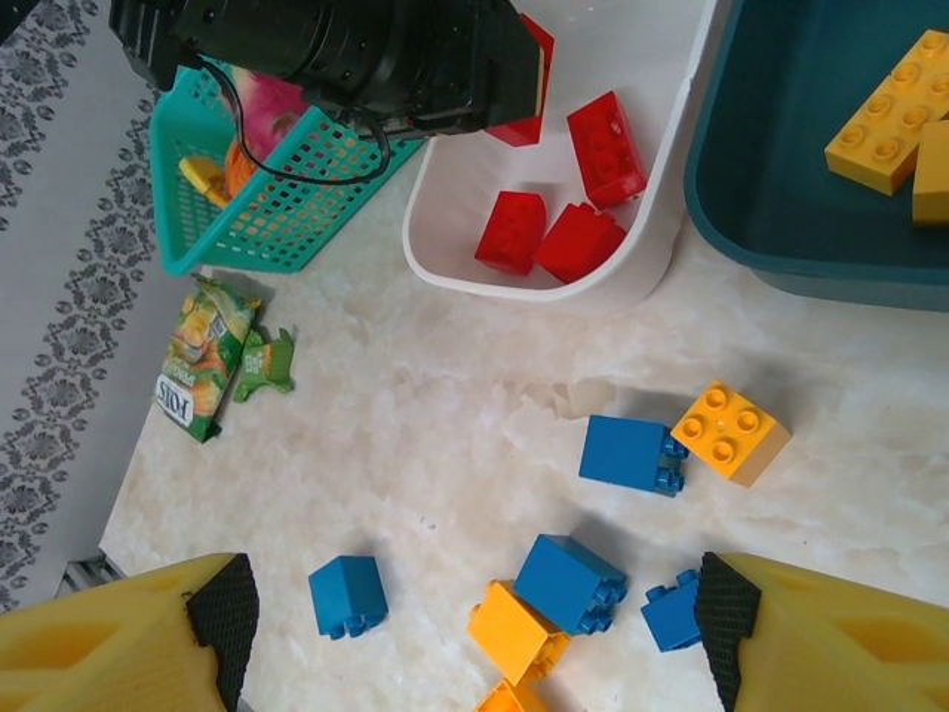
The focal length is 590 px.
After applying np.flipud to the image, which would appear lower, the orange lego near (730,433) or the small orange-yellow plastic brick near (871,152)?
1) the orange lego
2) the small orange-yellow plastic brick
2
To bring the blue brick near (630,453) toward the small orange-yellow plastic brick near (871,152), should the gripper drag it rightward in the image?
1) yes
2) no
1
To approach the blue lego near (574,589) from the side facing the orange lego near (730,433), do I come in from the left or right, in the camera view?
1) right
2) left
1
Of the gripper's right or left sides in the wrist camera view, which one lacks the orange lego near (730,433)?
1) right
2) left
2
Cropping in from just one edge, from which edge, bottom or top, would the blue lego near (574,589) survive longer than the small orange-yellow plastic brick near (871,152)?
1) top
2) bottom
1
Cutting the print down the middle and keeping only the left piece, would you still have most of the blue brick near (630,453)?
1) no
2) yes
1
